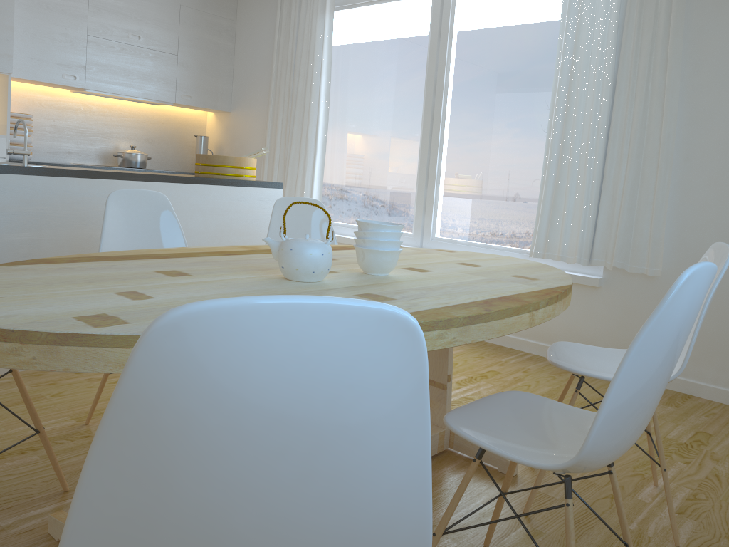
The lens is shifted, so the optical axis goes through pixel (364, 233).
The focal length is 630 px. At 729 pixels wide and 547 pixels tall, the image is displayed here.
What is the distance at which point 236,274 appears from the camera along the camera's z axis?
5.60ft

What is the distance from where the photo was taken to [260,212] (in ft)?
12.7

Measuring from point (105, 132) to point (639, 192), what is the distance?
436 cm

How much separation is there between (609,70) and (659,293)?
4.18ft

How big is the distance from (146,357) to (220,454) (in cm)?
12

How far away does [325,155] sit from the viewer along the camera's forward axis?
532 centimetres

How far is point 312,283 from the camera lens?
1.66 meters

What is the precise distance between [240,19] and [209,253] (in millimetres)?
4399

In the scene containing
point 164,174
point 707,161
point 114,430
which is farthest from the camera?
point 164,174

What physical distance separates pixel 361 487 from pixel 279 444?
117 mm

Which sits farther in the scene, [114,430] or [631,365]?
[631,365]

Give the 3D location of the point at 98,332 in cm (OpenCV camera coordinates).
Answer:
(-44, 16, 103)

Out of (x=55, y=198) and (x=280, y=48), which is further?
(x=280, y=48)

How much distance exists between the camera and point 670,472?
2380 millimetres

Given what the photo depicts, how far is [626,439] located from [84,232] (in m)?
2.65

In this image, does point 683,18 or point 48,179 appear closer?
point 48,179

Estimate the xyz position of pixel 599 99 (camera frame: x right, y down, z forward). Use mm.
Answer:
(1339, -767, 3597)

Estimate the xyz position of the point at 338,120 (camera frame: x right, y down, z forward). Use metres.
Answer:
(-0.21, -0.93, 5.21)

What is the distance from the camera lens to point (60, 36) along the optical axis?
4787mm

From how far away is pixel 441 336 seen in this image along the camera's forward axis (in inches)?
53.1

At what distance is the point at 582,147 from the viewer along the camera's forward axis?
12.0 feet

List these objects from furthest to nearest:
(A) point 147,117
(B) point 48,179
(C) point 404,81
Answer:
(A) point 147,117, (C) point 404,81, (B) point 48,179

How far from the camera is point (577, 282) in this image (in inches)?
147
